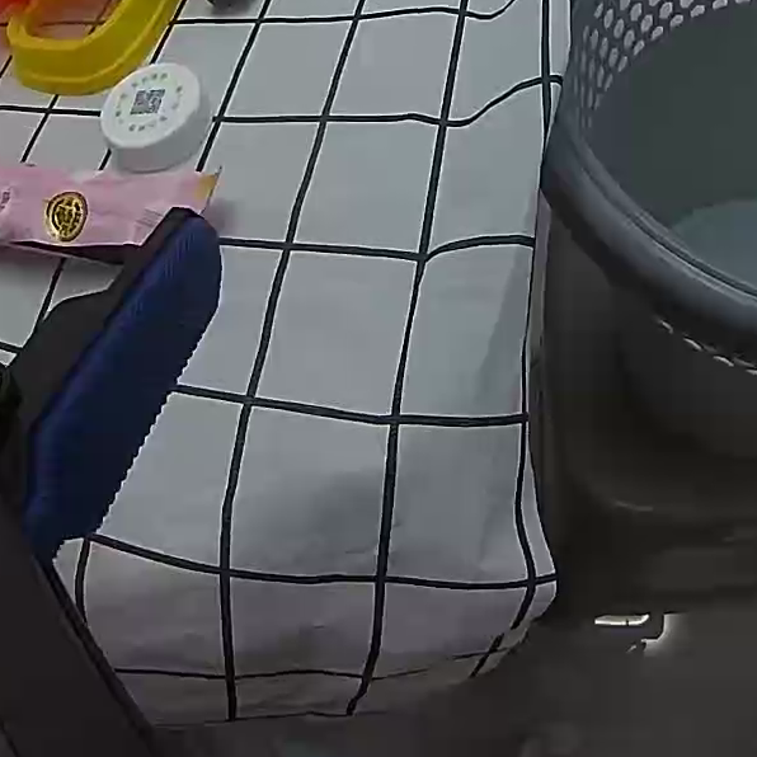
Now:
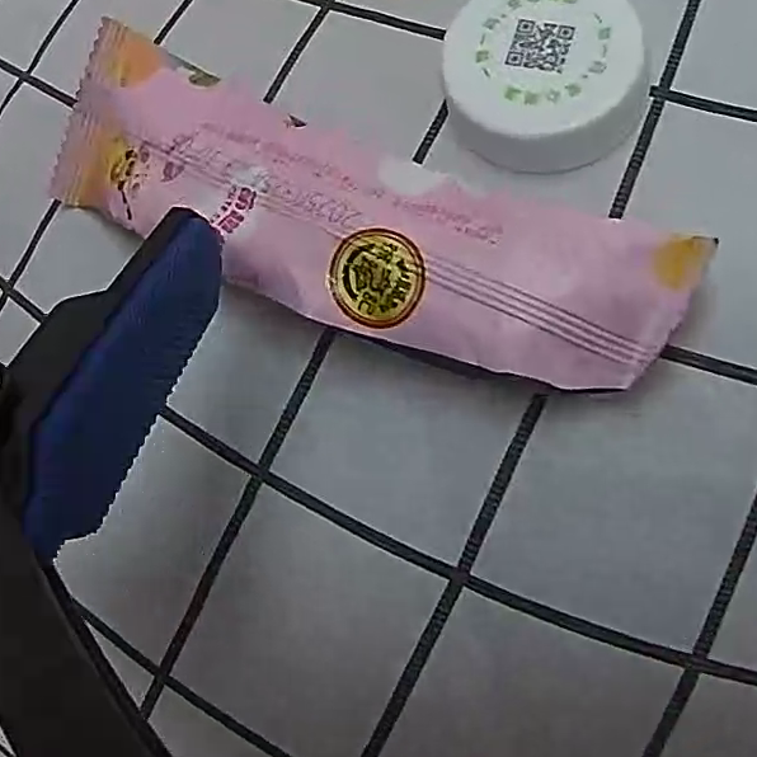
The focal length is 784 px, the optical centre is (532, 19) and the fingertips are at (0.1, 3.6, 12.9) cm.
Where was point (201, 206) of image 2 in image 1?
out of view
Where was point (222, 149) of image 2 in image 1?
out of view
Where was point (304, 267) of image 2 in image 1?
[33, 220]
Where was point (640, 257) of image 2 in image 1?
[186, 186]
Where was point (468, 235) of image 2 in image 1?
[105, 188]
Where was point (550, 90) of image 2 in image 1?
[151, 122]
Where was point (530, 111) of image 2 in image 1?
[141, 134]
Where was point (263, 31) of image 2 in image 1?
[15, 132]
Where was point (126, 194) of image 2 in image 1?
out of view
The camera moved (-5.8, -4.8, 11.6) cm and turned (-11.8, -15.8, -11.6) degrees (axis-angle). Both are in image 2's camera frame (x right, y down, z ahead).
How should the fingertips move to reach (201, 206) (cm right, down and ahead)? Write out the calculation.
In image 1: out of view, so can't triangulate
Estimated depth ≈ 12.5 cm
Right of the camera ≈ -5.8 cm
Down from the camera ≈ 3.2 cm
From the fingertips = (right, down, depth) - fingertips = (-5.8, 3.2, 12.5) - (0.1, 3.6, 12.9) = (-5.9, -0.4, -0.4) cm
Would closing now pinch that exact spot? no
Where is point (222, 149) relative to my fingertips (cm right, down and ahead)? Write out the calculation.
In image 1: out of view, so can't triangulate
Estimated depth ≈ 13.1 cm
Right of the camera ≈ -5.5 cm
Down from the camera ≈ 2.3 cm
From the fingertips = (right, down, depth) - fingertips = (-5.5, 2.3, 13.1) - (0.1, 3.6, 12.9) = (-5.6, -1.3, 0.2) cm
Would closing now pinch that exact spot? no
